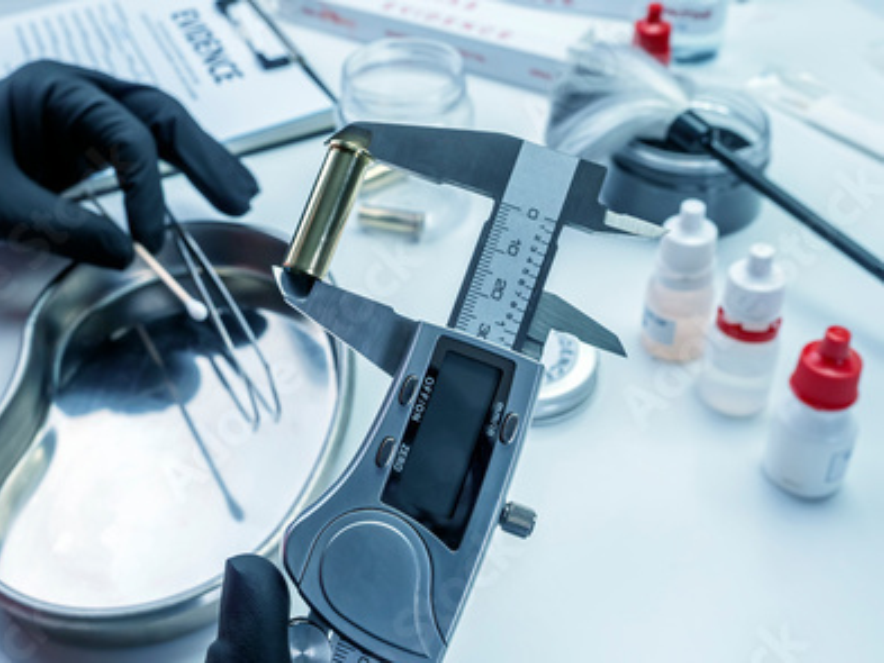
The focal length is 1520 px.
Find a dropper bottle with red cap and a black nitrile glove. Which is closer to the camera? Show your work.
Dropper bottle with red cap: pixel (817, 419), depth ≈ 53.0 cm
Black nitrile glove: pixel (21, 165), depth ≈ 67.2 cm
Compare the depths: 53.0 < 67.2
Closer: dropper bottle with red cap
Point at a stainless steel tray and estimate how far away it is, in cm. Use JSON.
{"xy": [140, 461], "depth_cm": 59.0}
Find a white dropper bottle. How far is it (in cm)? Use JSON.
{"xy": [745, 335], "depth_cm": 55.6}
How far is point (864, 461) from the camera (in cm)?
55.8
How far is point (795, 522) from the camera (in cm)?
54.5
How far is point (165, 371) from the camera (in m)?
0.626
